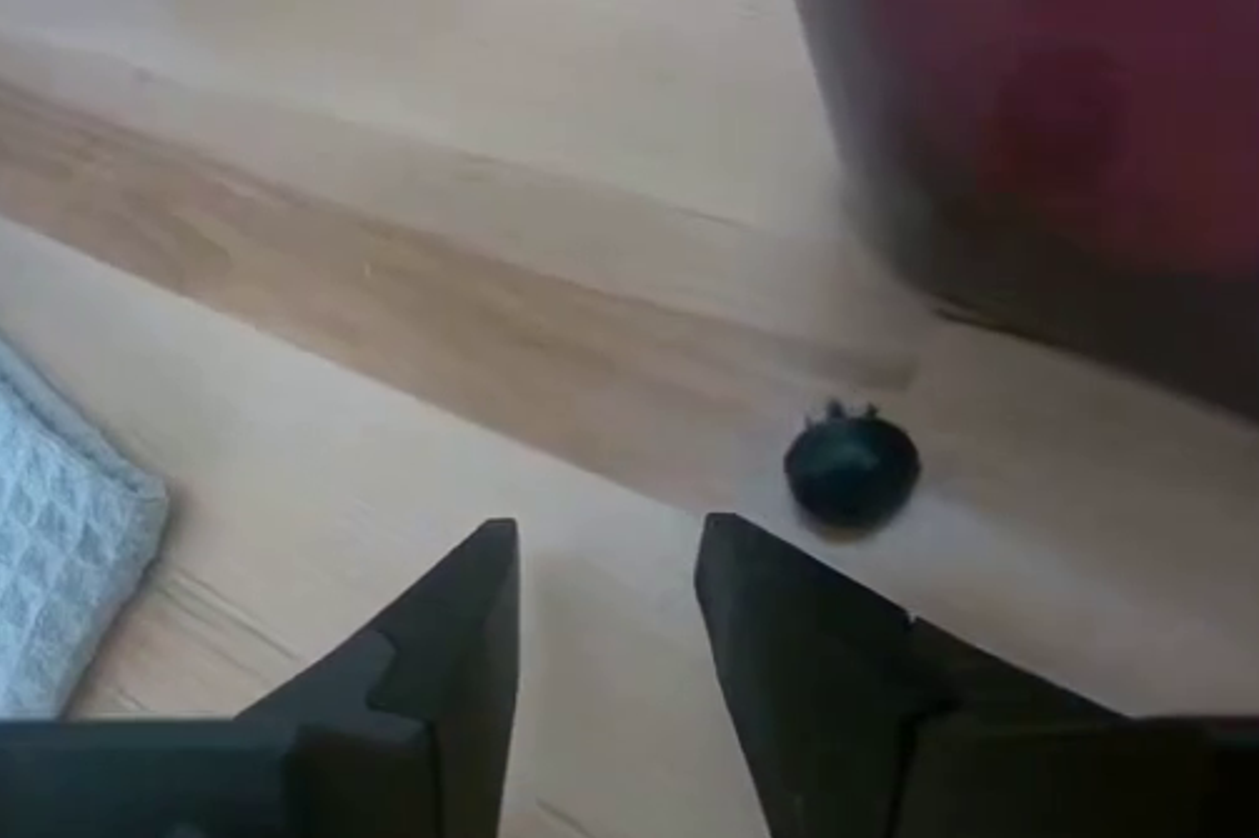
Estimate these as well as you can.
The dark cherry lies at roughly 4 in from the camera.
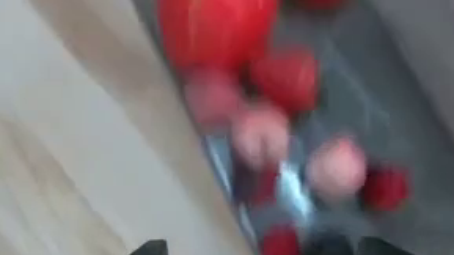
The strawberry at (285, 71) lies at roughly 10 in from the camera.
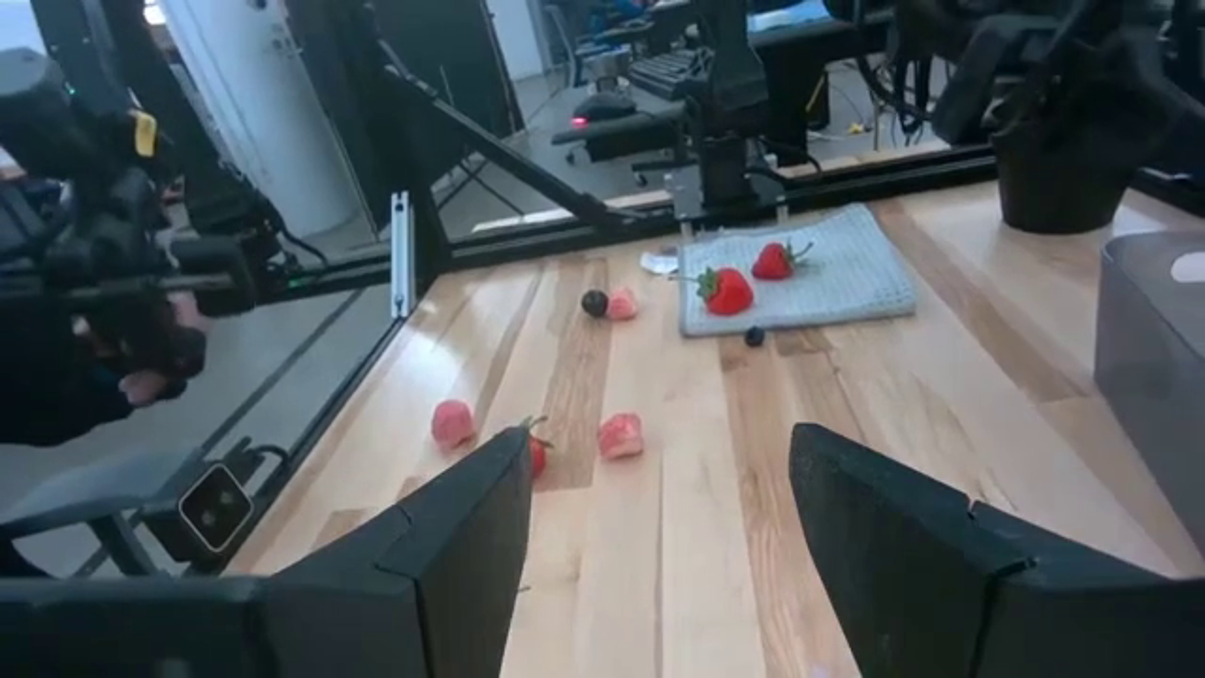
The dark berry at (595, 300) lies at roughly 22 in from the camera.
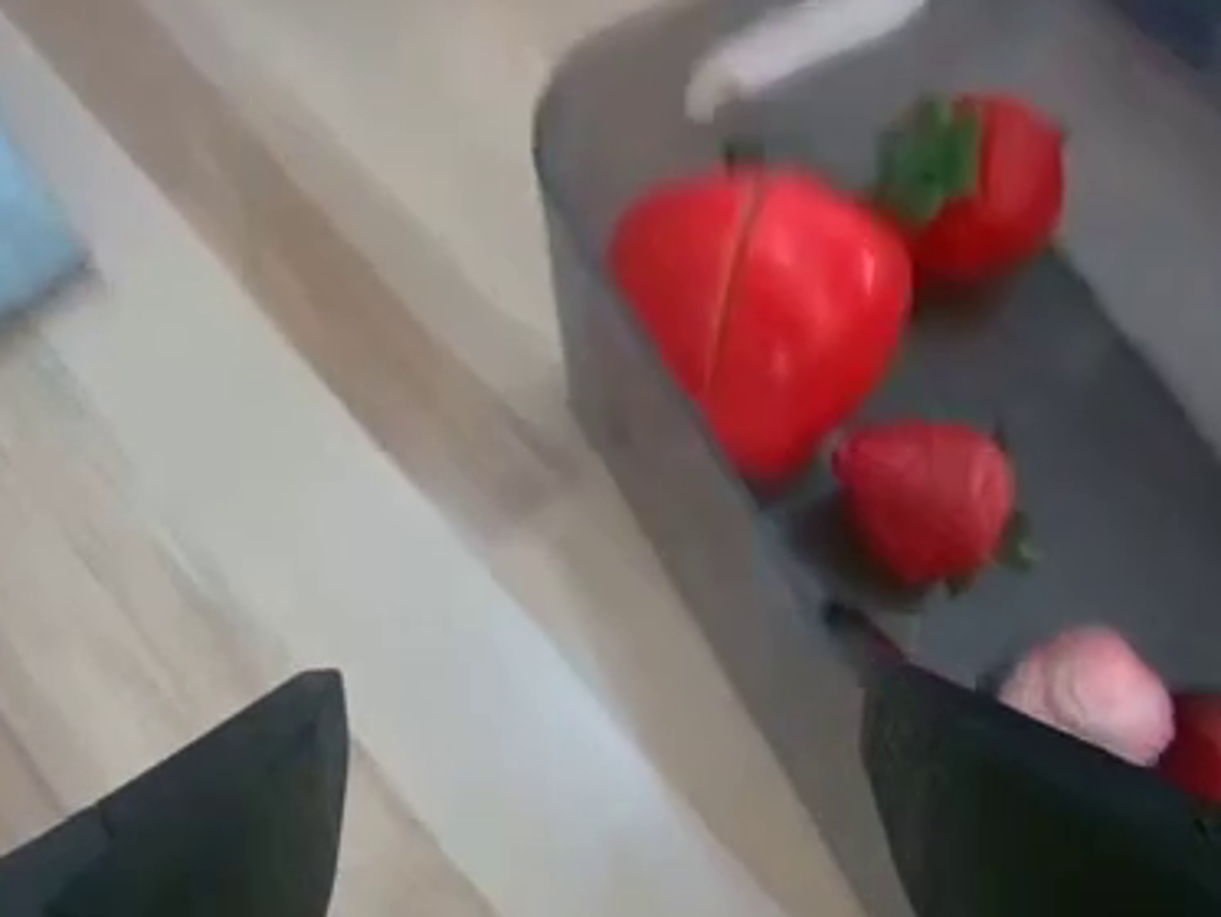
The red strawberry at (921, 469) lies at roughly 8 in from the camera.
